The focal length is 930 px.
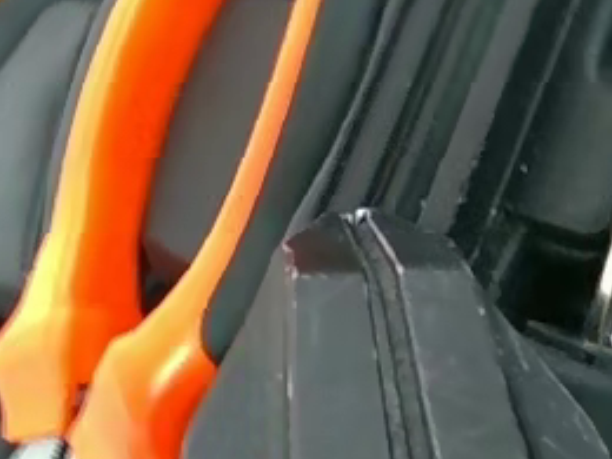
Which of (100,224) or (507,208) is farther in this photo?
(100,224)

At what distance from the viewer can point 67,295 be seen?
12.5 cm

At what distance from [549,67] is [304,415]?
52 millimetres

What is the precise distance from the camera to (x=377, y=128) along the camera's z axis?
0.341 feet

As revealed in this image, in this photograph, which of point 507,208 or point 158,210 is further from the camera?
point 158,210

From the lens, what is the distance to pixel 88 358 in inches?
4.87

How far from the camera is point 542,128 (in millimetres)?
98

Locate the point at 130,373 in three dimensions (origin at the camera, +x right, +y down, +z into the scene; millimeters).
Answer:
(-20, 16, 107)

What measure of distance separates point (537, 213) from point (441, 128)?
0.014 meters

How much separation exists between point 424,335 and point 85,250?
0.222 feet

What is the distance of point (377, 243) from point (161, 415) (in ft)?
0.115

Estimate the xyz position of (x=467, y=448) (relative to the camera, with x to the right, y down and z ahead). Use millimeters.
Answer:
(11, 15, 63)

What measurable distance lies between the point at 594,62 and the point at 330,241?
34mm

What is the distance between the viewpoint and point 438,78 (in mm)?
101

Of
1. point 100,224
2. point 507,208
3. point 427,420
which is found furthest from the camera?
point 100,224

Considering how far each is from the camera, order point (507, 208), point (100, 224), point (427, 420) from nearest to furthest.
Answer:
point (427, 420), point (507, 208), point (100, 224)

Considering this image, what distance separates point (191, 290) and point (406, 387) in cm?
4.8

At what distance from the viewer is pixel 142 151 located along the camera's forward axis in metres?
0.131

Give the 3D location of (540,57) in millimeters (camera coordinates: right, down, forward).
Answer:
(25, -18, 98)

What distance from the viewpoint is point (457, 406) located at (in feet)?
0.215

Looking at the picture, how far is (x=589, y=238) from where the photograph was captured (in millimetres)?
93

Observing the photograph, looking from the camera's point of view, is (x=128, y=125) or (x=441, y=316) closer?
(x=441, y=316)

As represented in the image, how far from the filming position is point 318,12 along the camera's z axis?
109mm
